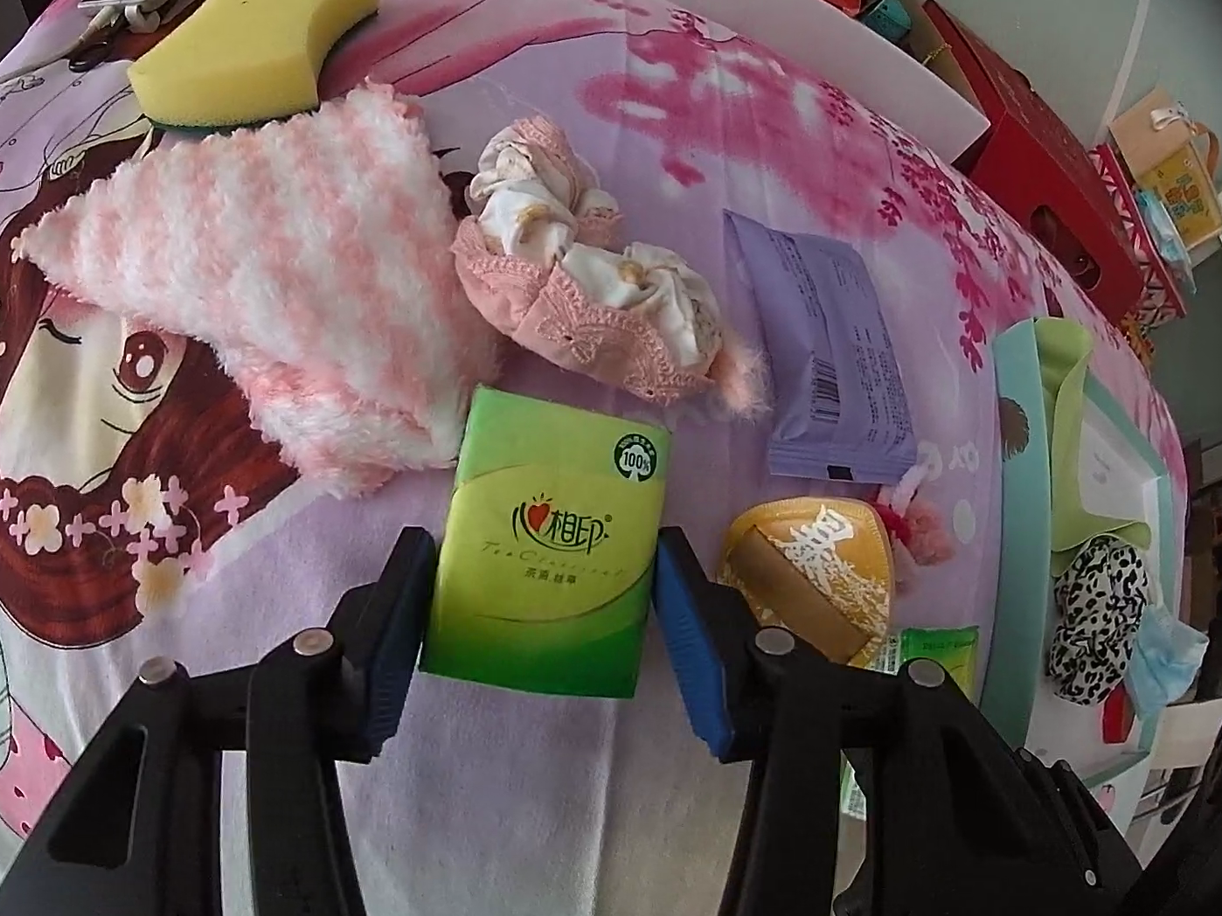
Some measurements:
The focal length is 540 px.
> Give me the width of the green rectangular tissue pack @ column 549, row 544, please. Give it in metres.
0.045 metres, roughly.
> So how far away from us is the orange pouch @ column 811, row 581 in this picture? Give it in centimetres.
The depth is 11.4 centimetres.
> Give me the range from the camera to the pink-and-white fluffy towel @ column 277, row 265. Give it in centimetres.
Looks like 11.6 centimetres.
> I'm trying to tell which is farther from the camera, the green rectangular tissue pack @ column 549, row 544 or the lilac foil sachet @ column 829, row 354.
The lilac foil sachet is the farther one.
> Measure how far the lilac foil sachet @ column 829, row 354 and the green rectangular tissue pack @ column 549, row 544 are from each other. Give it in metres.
~0.104 metres
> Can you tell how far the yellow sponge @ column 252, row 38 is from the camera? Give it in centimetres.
13.4 centimetres.
